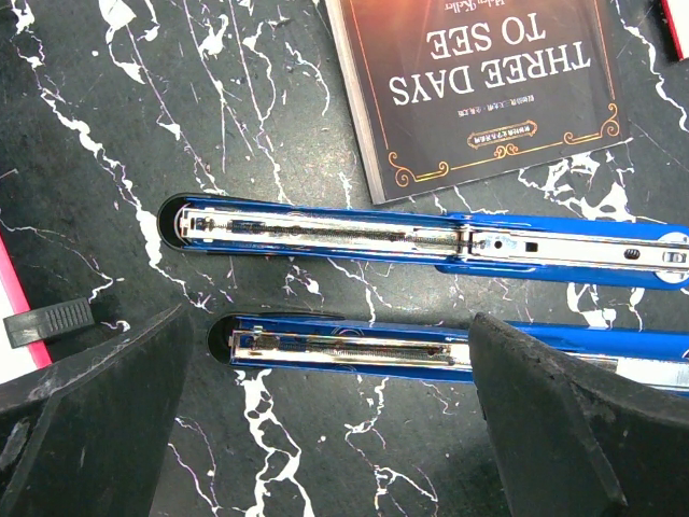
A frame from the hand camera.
[request] At what distance from the camera does the spot at 46,40 appear? Report lengths in cm. Number only.
[reply] 21.8
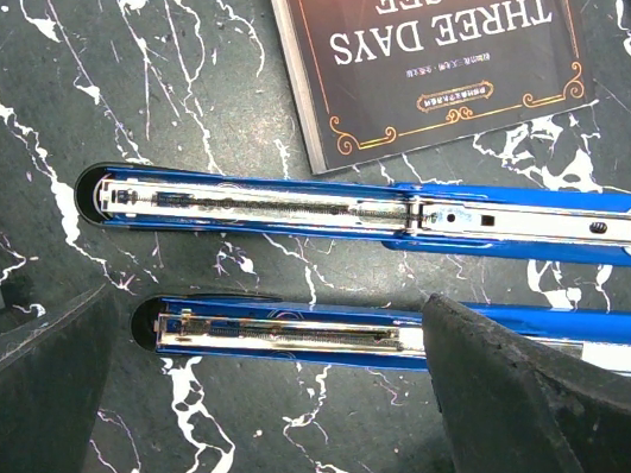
[request] At what distance from the camera does the spot at 519,399 appear? Report lengths in cm. Number only.
[reply] 9.3
